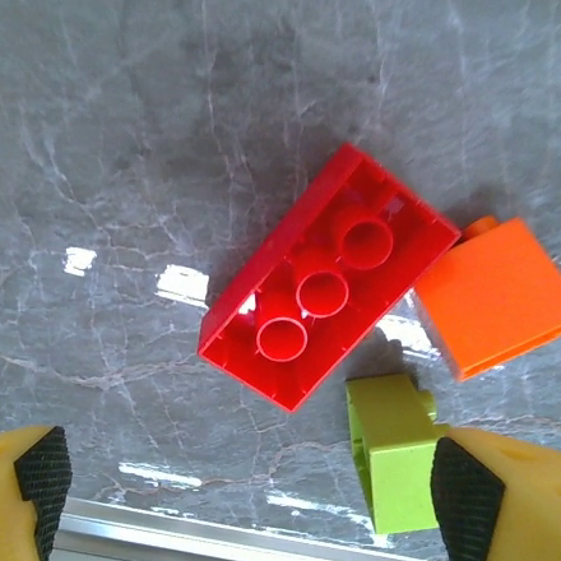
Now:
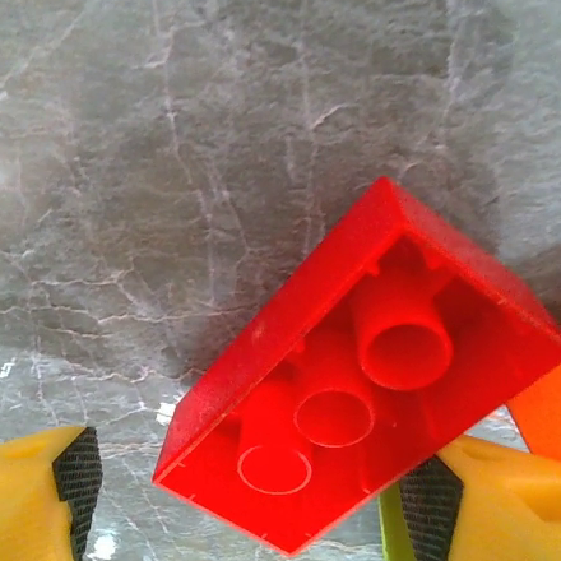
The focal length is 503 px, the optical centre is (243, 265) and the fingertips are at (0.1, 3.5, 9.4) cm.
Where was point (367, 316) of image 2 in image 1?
[342, 220]
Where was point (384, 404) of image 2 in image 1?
[353, 288]
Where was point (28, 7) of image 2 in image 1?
[124, 34]
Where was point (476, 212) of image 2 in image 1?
[402, 168]
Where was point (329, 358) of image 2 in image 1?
[317, 255]
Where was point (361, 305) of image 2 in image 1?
[336, 214]
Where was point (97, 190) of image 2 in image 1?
[156, 156]
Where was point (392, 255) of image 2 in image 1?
[355, 177]
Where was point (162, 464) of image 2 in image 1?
[205, 339]
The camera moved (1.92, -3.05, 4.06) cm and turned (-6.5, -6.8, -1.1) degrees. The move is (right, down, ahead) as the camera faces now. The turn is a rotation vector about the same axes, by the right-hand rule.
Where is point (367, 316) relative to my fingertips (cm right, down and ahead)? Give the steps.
In image 1: (342, 220)
Lens distortion: small
Without the rotation = (342, 220) rotated by (6.5, 6.8, 1.1) degrees = (410, 162)
Parallax in y = 162 - 316 = -154 px
Pixels from centre = 162 - 265 = -103 px
Depth = (focal length × move down - pixels from centre × move ahead) / parallax = (503 × (-3.05) - (-103) × 4.06) / (-154) = (-1534.15 - (-418.18)) / (-154) = -1115.97 / (-154) = 7.2 cm
Right of the camera = (x - centre x) × depth / focal length = (367 - 243) × 7.2 / 503 = 1.8 cm
Down from the camera = (y - centre y) × depth / focal length = (316 - 265) × 7.2 / 503 = 0.7 cm
Offset = (right, down, depth) - fingertips = (1.8, 0.7, 7.2) - (0.1, 3.5, 9.4) = (1.7, -2.8, -2.2) cm
Would the fingertips close on that exact spot? no
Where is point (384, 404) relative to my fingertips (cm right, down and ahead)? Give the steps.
In image 1: (353, 288)
Lens distortion: small
Without the rotation = (353, 288) rotated by (6.5, 6.8, 1.1) degrees = (418, 233)
Parallax in y = 233 - 404 = -171 px
Pixels from centre = 233 - 265 = -32 px
Depth = (focal length × move down - pixels from centre × move ahead) / parallax = (503 × (-3.05) - (-32) × 4.06) / (-171) = (-1534.15 - (-129.92)) / (-171) = -1404.23 / (-171) = 8.2 cm
Right of the camera = (x - centre x) × depth / focal length = (384 - 243) × 8.2 / 503 = 2.3 cm
Down from the camera = (y - centre y) × depth / focal length = (404 - 265) × 8.2 / 503 = 2.3 cm
Offset = (right, down, depth) - fingertips = (2.3, 2.3, 8.2) - (0.1, 3.5, 9.4) = (2.2, -1.2, -1.2) cm
Would the fingertips close on that exact spot? maybe
